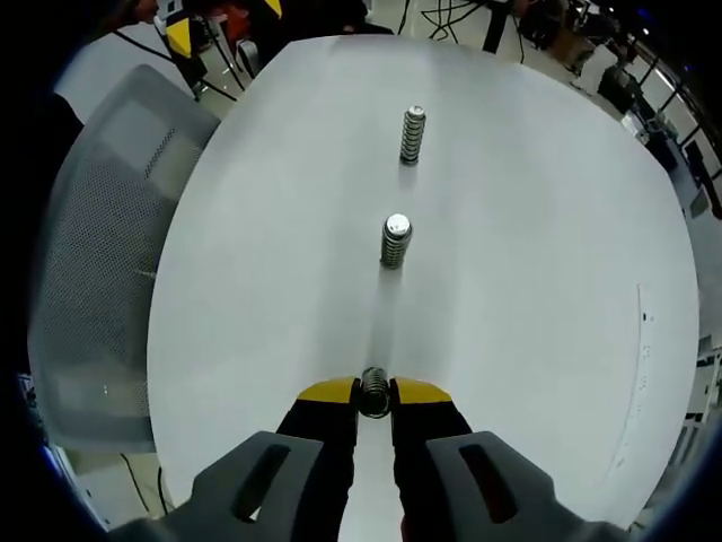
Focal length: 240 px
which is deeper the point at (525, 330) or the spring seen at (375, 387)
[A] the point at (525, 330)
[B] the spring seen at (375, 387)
A
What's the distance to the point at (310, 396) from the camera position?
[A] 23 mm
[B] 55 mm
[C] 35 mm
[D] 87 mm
D
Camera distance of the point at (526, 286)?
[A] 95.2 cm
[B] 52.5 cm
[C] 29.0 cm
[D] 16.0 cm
D
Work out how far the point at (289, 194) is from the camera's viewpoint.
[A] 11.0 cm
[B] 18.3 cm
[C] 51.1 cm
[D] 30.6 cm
B
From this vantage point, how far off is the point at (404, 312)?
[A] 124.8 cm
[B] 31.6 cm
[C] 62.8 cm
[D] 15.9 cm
D
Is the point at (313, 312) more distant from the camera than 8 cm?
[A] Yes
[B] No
A
